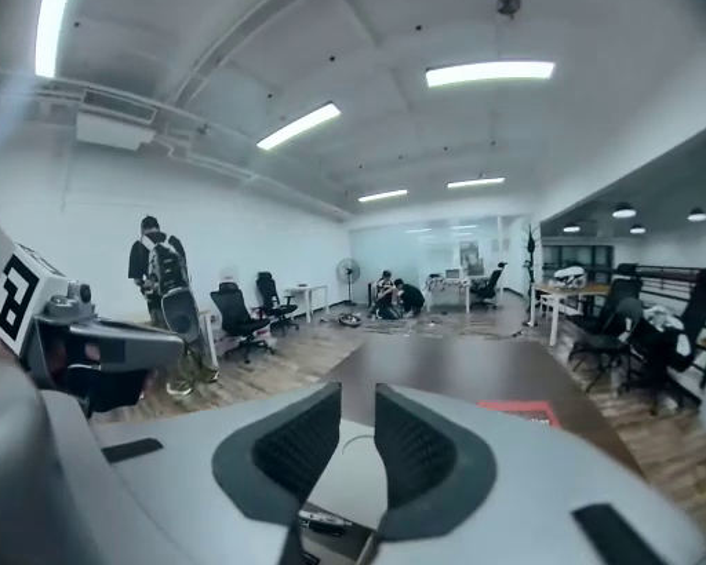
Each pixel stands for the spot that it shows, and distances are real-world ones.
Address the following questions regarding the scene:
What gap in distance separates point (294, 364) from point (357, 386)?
2.01m

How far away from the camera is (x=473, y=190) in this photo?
14.510 feet

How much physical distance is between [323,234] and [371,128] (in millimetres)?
2850

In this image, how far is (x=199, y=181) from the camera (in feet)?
8.77

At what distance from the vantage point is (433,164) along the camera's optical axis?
4119 millimetres

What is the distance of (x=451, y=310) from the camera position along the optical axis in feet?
14.42

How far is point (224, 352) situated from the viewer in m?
2.64

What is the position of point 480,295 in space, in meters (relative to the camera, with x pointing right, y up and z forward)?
(2.815, -0.280, 4.159)

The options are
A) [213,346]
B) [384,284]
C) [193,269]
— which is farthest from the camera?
[384,284]

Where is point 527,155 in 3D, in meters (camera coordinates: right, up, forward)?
(3.688, 2.754, 3.232)

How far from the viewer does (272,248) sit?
13.114 ft

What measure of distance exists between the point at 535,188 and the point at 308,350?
5899mm

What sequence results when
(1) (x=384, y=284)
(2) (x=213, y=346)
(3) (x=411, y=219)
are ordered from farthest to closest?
(3) (x=411, y=219) > (1) (x=384, y=284) > (2) (x=213, y=346)

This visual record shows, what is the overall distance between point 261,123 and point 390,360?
147.06 inches

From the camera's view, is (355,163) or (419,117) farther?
(355,163)

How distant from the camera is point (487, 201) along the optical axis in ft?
14.20

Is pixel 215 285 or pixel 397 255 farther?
pixel 397 255

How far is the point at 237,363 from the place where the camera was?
234.4 centimetres

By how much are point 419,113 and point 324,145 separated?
182.5cm

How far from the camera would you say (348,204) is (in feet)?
19.18

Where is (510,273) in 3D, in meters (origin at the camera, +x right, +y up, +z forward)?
(3.931, 0.243, 4.443)

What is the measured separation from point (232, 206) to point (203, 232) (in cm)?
72.1

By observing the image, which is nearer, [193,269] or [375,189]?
[193,269]
